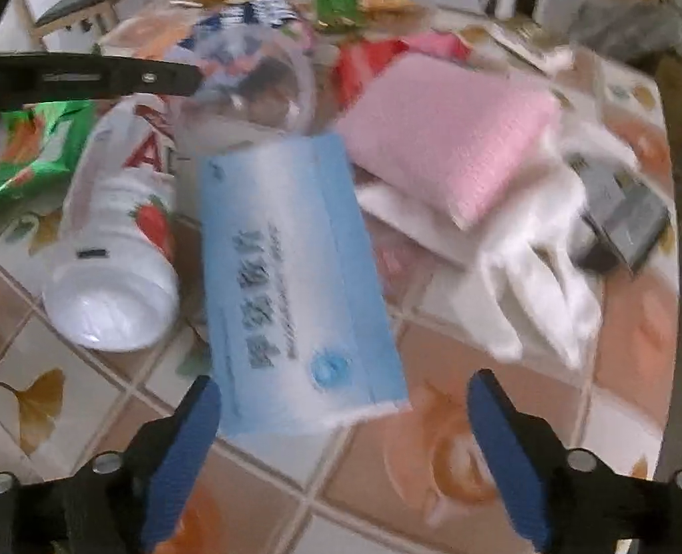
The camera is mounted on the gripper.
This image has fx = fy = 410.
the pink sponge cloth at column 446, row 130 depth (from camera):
19.0 centimeters
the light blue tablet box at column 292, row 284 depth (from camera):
16.1 centimeters
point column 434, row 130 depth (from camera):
19.3 centimeters
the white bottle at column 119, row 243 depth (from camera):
14.8 centimeters
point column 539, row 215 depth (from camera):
17.6 centimeters
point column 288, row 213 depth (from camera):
17.4 centimeters
